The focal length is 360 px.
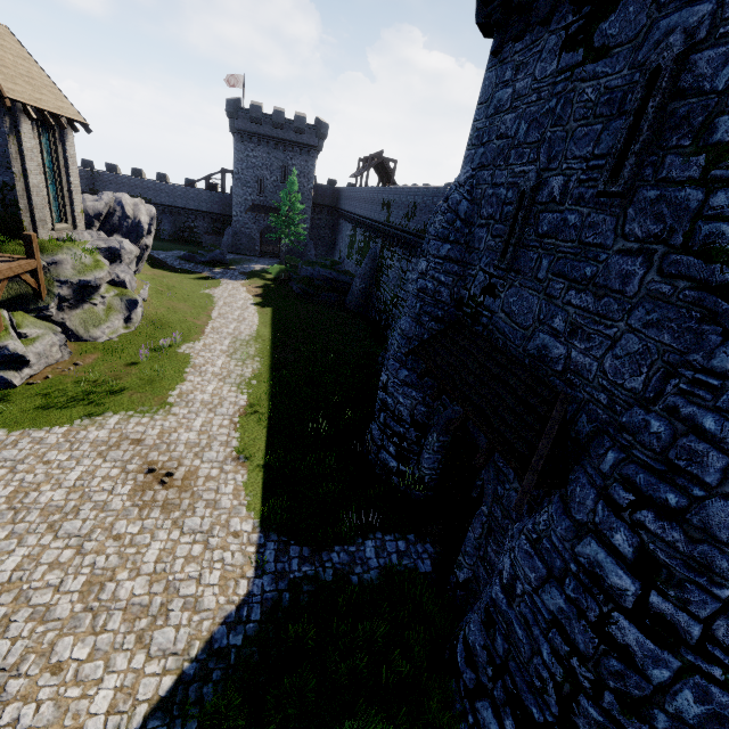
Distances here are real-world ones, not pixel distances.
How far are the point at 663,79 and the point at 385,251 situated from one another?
24.2m

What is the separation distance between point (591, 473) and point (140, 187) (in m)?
57.1

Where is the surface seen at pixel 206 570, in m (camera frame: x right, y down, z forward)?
(-3.79, 4.94, 8.77)

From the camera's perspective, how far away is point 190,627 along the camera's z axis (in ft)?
25.1

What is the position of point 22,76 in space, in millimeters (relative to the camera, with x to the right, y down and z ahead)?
(-15406, -12946, 16406)

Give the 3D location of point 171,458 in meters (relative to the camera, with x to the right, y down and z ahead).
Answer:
(-6.23, 3.03, 11.77)

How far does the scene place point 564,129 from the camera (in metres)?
7.14

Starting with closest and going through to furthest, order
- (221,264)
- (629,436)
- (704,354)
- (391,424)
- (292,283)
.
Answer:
1. (704,354)
2. (629,436)
3. (391,424)
4. (292,283)
5. (221,264)

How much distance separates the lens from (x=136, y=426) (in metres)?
12.9

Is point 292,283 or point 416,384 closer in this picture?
point 416,384

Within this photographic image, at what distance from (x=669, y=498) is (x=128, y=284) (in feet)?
79.1

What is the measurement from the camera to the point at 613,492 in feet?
16.8

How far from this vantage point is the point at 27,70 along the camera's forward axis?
17.2 metres

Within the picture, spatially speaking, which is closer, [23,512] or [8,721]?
[8,721]

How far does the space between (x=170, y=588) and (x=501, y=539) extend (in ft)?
24.6

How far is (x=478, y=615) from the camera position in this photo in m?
7.68

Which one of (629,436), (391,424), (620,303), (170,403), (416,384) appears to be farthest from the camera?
(170,403)

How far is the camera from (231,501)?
35.0ft

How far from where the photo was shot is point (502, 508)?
811cm

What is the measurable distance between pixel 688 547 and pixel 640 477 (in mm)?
856

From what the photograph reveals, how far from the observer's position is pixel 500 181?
9086 millimetres

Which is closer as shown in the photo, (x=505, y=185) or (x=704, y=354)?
(x=704, y=354)

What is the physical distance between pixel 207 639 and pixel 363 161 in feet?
143
